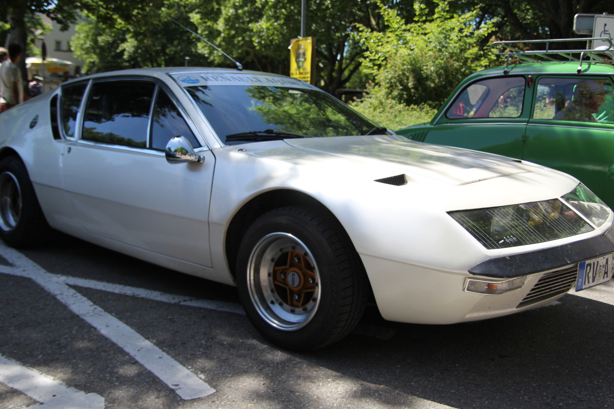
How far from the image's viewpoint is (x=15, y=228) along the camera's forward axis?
465cm

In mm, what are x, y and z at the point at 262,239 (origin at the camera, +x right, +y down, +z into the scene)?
(-224, 174, 2896)

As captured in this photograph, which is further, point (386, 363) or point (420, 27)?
point (420, 27)

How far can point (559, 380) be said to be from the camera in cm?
265

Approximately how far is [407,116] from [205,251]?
9.60 metres

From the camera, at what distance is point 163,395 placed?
97.5 inches

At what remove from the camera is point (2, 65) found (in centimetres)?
814

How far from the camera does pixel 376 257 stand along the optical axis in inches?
98.9

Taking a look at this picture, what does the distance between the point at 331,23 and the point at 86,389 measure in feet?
80.0

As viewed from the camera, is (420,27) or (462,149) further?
(420,27)

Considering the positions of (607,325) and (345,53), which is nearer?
(607,325)

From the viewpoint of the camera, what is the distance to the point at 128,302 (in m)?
3.61

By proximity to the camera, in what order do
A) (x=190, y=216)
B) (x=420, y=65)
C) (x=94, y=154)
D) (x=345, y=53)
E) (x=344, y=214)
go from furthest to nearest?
(x=345, y=53) → (x=420, y=65) → (x=94, y=154) → (x=190, y=216) → (x=344, y=214)

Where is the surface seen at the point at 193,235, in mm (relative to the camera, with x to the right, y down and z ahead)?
(-638, 172, 3234)

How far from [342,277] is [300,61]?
10336 millimetres

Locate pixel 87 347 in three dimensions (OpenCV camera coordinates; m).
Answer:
(-1.13, 0.73, 2.94)

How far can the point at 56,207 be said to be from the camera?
4250mm

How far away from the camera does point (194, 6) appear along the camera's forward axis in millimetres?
33360

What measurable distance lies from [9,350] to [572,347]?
2.89 metres

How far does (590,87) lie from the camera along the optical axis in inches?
201

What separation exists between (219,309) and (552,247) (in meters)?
1.93

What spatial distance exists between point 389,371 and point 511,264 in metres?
0.79

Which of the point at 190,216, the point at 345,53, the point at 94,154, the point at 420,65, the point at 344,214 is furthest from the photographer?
the point at 345,53
